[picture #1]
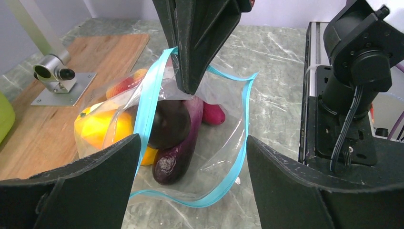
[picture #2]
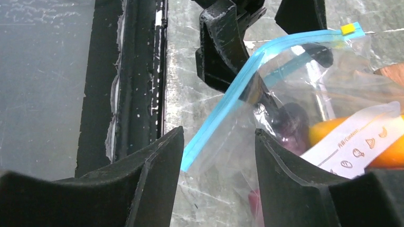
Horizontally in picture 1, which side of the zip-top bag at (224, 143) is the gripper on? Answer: left
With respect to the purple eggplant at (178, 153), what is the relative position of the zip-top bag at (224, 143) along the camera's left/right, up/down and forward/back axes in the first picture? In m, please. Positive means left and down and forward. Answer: -0.062, -0.003, +0.057
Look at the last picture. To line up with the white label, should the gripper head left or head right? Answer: right
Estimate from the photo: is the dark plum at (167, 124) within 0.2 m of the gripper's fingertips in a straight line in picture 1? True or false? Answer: True.
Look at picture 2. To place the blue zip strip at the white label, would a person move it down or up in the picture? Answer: down
